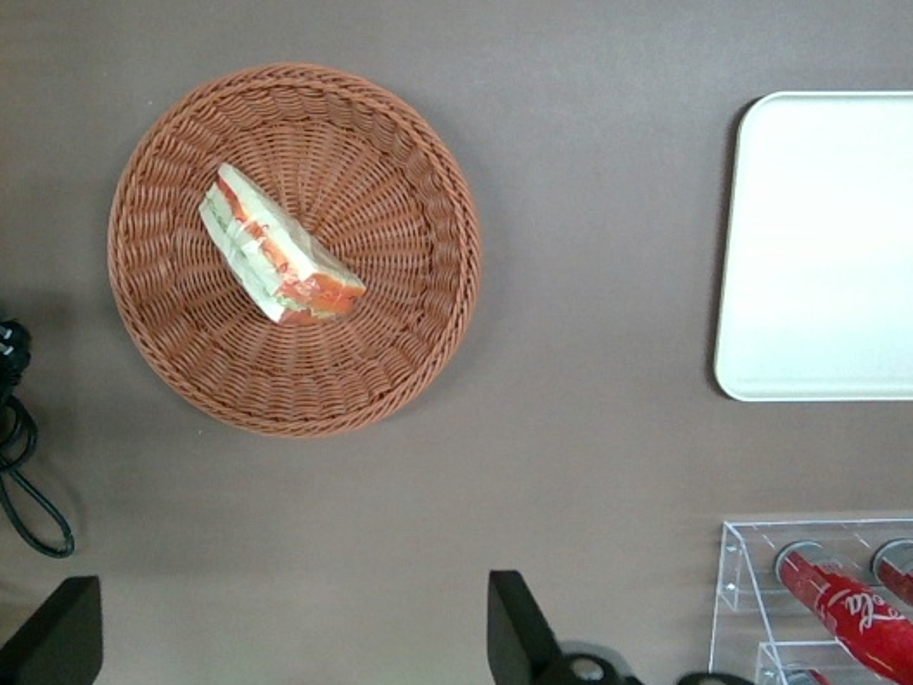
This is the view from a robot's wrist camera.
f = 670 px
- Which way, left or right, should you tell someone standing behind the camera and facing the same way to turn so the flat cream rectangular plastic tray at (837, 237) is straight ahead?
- right
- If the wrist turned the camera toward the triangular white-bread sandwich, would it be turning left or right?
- left
